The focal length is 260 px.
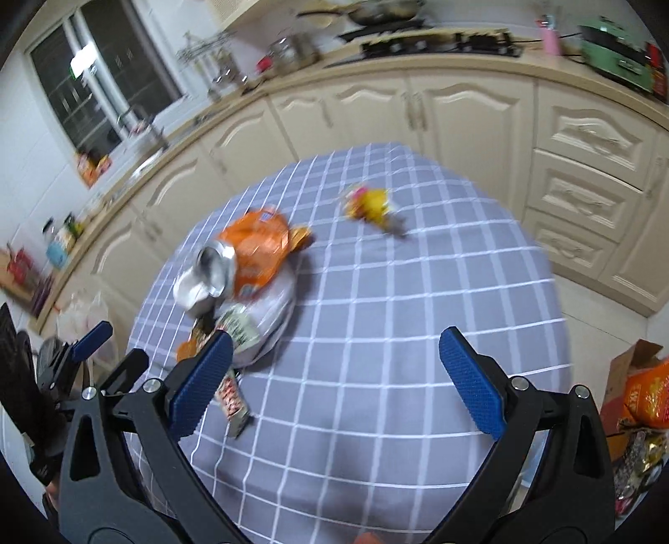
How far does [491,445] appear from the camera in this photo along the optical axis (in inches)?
4.46

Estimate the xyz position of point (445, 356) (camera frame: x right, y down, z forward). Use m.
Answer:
(0.050, 0.044, 0.104)

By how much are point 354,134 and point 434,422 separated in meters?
1.08

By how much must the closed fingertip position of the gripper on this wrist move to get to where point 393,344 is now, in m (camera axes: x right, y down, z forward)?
(0.044, 0.030, 0.062)

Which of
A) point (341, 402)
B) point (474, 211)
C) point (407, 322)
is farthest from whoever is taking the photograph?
point (474, 211)

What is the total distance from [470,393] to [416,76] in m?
0.85

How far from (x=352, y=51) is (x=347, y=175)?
1280 mm

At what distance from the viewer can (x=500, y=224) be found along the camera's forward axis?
8.75 inches

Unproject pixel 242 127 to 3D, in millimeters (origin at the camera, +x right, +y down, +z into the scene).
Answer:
(-477, -667, 1127)

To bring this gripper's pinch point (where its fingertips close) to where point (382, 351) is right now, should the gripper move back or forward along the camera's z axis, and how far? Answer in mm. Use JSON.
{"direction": "forward", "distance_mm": 61}

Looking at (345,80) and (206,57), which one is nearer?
(345,80)

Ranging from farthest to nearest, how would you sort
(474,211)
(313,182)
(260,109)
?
(260,109)
(313,182)
(474,211)

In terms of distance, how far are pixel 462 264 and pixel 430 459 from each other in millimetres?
163

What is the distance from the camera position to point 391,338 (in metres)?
0.20

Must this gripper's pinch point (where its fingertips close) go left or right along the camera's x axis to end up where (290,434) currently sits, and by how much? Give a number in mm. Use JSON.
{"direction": "left", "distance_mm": 37}

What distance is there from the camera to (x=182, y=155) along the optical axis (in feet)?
3.18

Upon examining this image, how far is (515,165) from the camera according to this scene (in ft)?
2.08

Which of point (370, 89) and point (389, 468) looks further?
point (370, 89)

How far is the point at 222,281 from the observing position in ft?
0.70

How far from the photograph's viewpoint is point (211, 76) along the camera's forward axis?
51.91 inches

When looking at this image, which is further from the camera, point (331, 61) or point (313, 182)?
point (331, 61)

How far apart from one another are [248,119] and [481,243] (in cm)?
129.6

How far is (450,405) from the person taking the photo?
145 millimetres

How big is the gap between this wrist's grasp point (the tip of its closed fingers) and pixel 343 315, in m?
0.10

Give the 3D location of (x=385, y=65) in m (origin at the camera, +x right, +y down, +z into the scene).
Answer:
(0.162, -0.632, 0.659)

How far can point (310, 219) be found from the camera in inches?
13.00

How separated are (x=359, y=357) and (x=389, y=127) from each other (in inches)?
35.70
